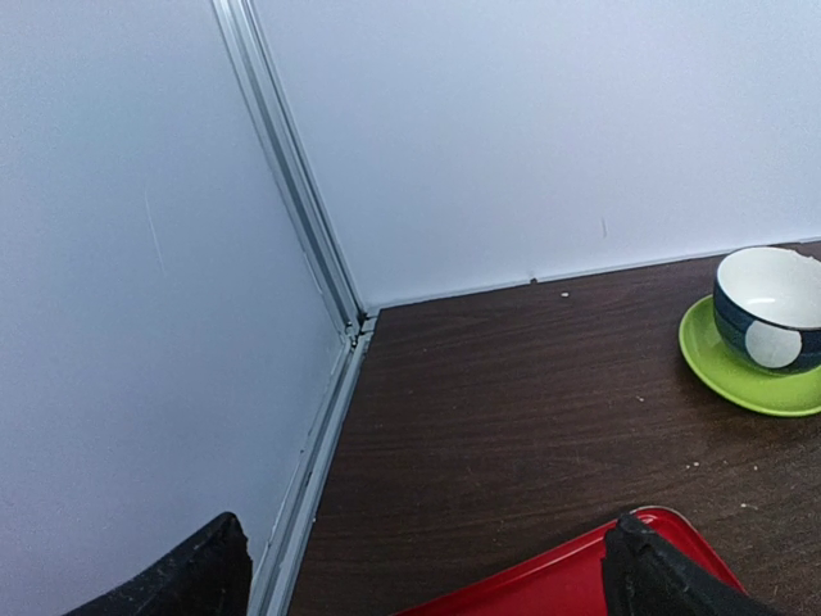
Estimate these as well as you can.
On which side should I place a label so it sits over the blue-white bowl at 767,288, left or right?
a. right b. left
a
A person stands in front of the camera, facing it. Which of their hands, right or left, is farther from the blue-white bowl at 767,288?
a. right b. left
a
